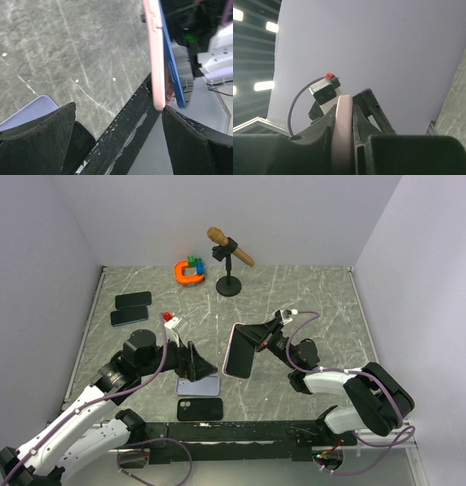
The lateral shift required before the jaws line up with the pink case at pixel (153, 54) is 31 mm right.
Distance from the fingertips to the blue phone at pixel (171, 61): 63 mm.
